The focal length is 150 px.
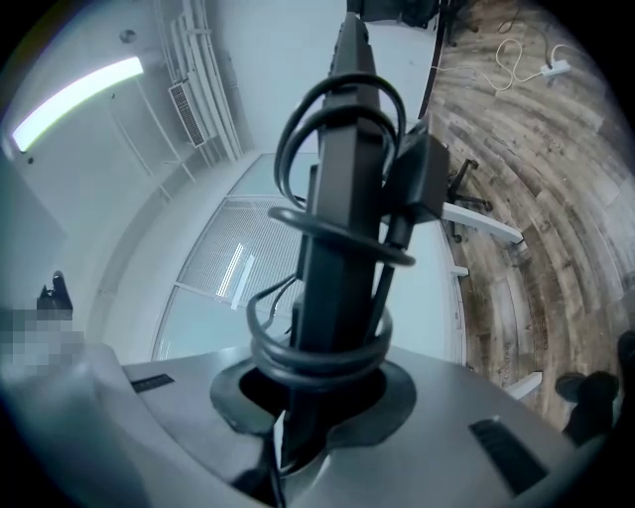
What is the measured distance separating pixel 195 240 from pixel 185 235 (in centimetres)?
13.5

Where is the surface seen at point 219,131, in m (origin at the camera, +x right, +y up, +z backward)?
(-1.222, 1.548, -1.333)

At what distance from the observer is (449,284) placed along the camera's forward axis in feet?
2.602

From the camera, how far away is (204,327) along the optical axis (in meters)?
0.608

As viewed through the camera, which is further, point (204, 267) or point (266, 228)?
point (266, 228)

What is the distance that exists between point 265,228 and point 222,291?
18.70 inches

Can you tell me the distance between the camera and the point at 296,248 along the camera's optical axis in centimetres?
90.6

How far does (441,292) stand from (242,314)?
1.192 meters

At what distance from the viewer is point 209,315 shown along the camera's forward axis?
2.119ft

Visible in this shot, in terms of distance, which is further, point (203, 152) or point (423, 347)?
point (203, 152)

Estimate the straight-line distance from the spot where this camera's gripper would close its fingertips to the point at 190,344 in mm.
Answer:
867

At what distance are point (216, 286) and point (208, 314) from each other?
0.518ft

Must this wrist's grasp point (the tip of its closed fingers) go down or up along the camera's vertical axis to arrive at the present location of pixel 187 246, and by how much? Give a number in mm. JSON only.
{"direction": "up", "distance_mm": 120}

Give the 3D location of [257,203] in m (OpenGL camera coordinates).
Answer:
(-0.471, 0.406, -1.078)

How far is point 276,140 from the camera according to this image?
1.673 meters

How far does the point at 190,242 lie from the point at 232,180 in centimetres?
71.9

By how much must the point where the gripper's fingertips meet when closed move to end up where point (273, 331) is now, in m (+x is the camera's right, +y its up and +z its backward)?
(-0.208, -0.308, -0.549)

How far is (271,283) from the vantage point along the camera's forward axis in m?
0.782

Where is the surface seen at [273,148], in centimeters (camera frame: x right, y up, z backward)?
(-57.0, 136.7, -161.5)

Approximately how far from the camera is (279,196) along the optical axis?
1.124 meters

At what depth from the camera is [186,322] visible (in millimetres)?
598

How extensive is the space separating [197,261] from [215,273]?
6.91 inches

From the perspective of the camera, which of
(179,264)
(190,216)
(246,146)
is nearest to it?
(179,264)

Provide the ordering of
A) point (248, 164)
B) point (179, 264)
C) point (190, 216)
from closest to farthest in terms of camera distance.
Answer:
point (179, 264) < point (190, 216) < point (248, 164)

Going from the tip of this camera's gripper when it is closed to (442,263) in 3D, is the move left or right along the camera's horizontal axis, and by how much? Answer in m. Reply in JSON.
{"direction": "right", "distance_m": 0.922}

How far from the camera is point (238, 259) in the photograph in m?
0.834

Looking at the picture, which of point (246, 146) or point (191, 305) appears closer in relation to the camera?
point (191, 305)
